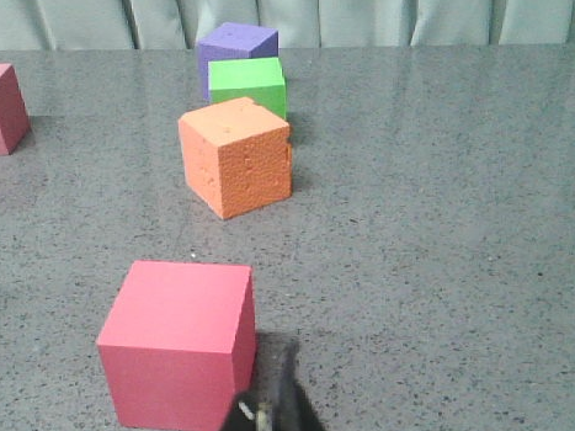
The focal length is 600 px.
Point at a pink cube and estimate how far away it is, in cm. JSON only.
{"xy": [176, 342], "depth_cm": 26.8}
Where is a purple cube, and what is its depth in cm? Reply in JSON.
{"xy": [233, 41], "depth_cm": 57.1}
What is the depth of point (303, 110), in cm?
58.9
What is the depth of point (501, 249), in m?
0.406
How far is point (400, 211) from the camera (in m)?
0.446
